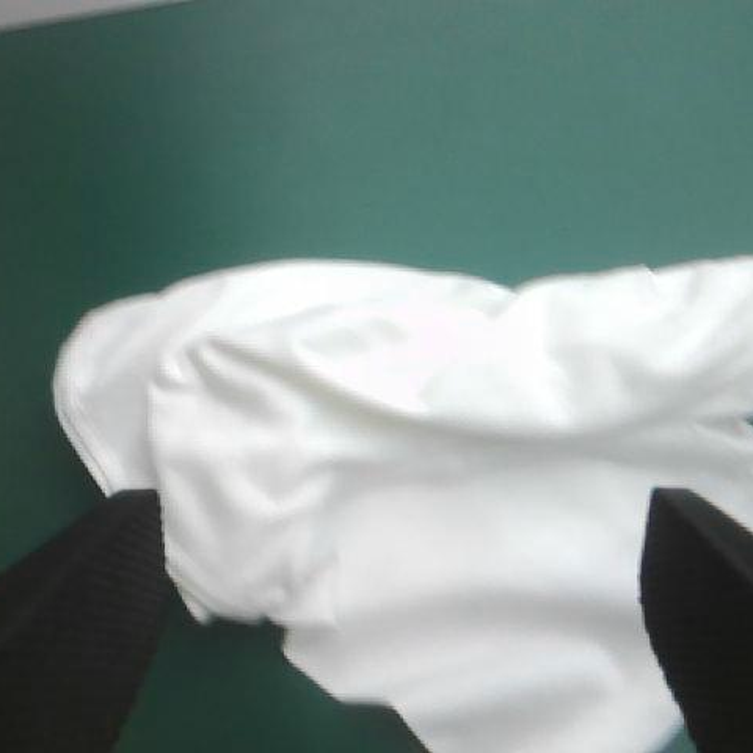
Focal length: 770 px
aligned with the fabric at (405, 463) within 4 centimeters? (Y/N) N
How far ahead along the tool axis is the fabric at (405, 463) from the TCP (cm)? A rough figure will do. ~19 centimeters
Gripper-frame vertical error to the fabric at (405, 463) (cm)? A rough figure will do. down: 10 centimeters
